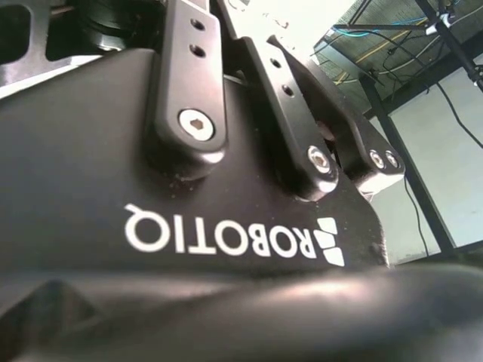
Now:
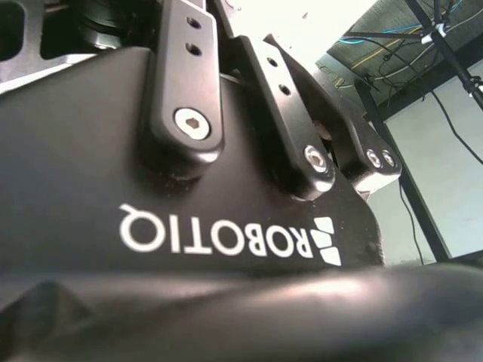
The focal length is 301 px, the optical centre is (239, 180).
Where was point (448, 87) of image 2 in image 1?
[454, 79]
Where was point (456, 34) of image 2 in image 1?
[462, 26]
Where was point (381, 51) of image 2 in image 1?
[386, 45]
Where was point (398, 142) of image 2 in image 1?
[403, 136]
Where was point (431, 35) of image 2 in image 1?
[436, 26]
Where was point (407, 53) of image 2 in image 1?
[412, 48]
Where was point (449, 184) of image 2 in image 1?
[454, 176]
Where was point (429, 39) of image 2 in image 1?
[434, 30]
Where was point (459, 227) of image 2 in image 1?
[465, 219]
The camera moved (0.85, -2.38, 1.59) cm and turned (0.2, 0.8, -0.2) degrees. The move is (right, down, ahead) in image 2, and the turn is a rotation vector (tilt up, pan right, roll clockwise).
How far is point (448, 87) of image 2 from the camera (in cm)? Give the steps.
In image 1: (454, 79)
Lens distortion: small
Without the rotation = (454, 79) rotated by (-0.2, -0.8, 0.2) degrees = (448, 82)
Parallax in y = 82 - 87 = -5 px, too small to triangulate
Depth ≈ 118.5 cm
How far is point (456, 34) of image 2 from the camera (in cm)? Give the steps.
In image 1: (462, 26)
Lens distortion: small
Without the rotation = (462, 26) rotated by (-0.2, -0.8, 0.2) degrees = (456, 30)
Parallax in y = 30 - 34 = -4 px, too small to triangulate
Depth ≈ 116.3 cm
